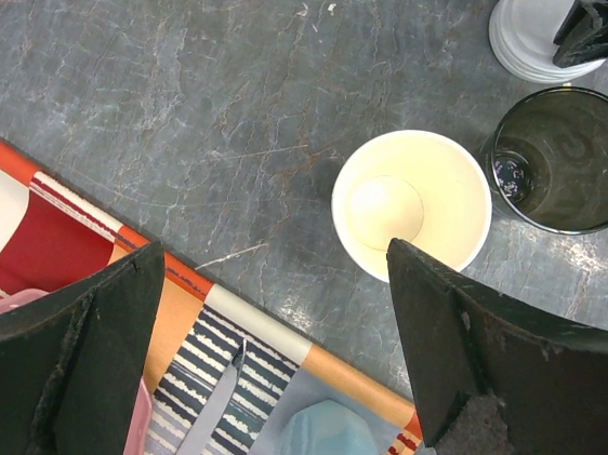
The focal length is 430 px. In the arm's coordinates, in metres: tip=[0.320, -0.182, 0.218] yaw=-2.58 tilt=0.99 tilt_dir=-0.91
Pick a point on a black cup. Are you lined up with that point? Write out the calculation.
Black cup: pixel (551, 155)
Spot straight below the gripper: (314, 244)
Gap right in the image ≈ 0.181 m
Gap up in the image ≈ 0.067 m
Image right, in the arm's axes = (cos(yaw), sin(yaw)) = (cos(-2.58), sin(-2.58)) = (-0.846, -0.533)
Image up, in the arm's axes = (-sin(yaw), cos(yaw)) = (0.533, -0.846)
Move = gap right × image right + gap up × image up = 0.181 × (-0.846, -0.533) + 0.067 × (0.533, -0.846) = (-0.117, -0.153) m
New position = tip + move = (0.320, -0.182) + (-0.117, -0.153) = (0.203, -0.335) m
Distance to move = √((-0.117)² + (-0.153)²) = 0.193 m
Lined up (within 0.02 m)? 0.193 ≥ 0.02, so no
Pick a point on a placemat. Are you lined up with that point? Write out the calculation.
Placemat: pixel (27, 232)
Spot straight below the gripper: (314, 244)
Gap right in the image ≈ -0.254 m
Gap up in the image ≈ 0.011 m
Image right, in the arm's axes = (cos(yaw), sin(yaw)) = (cos(-2.58), sin(-2.58)) = (-0.846, -0.533)
Image up, in the arm's axes = (-sin(yaw), cos(yaw)) = (0.533, -0.846)
Move = gap right × image right + gap up × image up = -0.254 × (-0.846, -0.533) + 0.011 × (0.533, -0.846) = (0.221, 0.126) m
New position = tip + move = (0.320, -0.182) + (0.221, 0.126) = (0.541, -0.056) m
Distance to move = √(0.221² + 0.126²) = 0.254 m
Lined up (within 0.02 m)? 0.254 ≥ 0.02, so no
